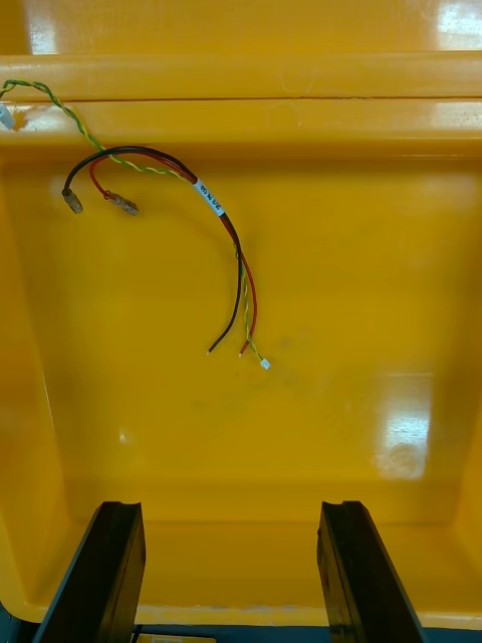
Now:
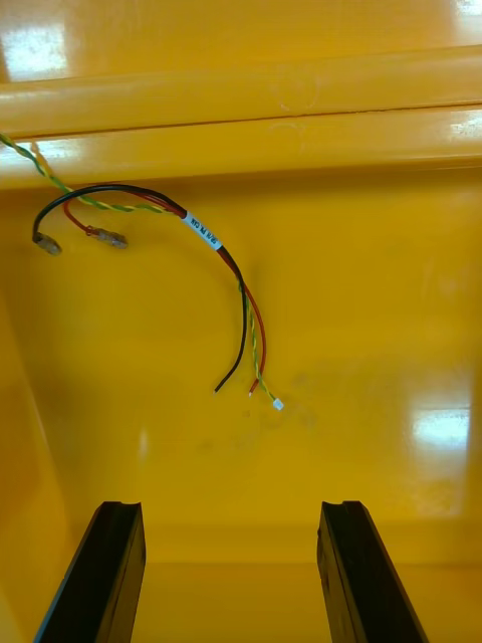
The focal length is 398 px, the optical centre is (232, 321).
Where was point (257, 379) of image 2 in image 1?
[247, 341]
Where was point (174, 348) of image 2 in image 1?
[174, 308]
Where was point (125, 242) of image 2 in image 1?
[136, 209]
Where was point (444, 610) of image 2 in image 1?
[403, 560]
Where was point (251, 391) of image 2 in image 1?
[241, 352]
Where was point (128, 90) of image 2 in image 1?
[158, 67]
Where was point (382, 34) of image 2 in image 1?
[369, 40]
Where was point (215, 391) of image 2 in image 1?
[209, 351]
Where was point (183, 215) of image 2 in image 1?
[194, 181]
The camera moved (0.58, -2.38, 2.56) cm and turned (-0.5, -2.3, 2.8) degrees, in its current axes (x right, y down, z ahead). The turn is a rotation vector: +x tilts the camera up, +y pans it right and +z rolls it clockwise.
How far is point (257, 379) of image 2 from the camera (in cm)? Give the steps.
In image 1: (247, 341)
Lens distortion: small
Without the rotation = (247, 341) rotated by (0.5, 2.3, -2.8) degrees = (264, 336)
Shift in y = 336 − 379 = -43 px
Pixels from centre = 336 − 321 = 15 px
Depth = (focal length × move down − pixels from centre × move ahead) / shift = (398 × (-2.38) − 15 × 2.56) / (-43) = (-947.24 − 38.4) / (-43) = -985.64 / (-43) = 22.9 cm
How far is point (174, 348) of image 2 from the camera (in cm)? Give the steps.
In image 1: (174, 308)
Lens distortion: small
Without the rotation = (174, 308) rotated by (0.5, 2.3, -2.8) degrees = (190, 307)
Shift in y = 307 − 348 = -41 px
Pixels from centre = 307 − 321 = -14 px
Depth = (focal length × move down − pixels from centre × move ahead) / shift = (398 × (-2.38) − (-14) × 2.56) / (-41) = (-947.24 − (-35.84)) / (-41) = -911.4 / (-41) = 22.2 cm
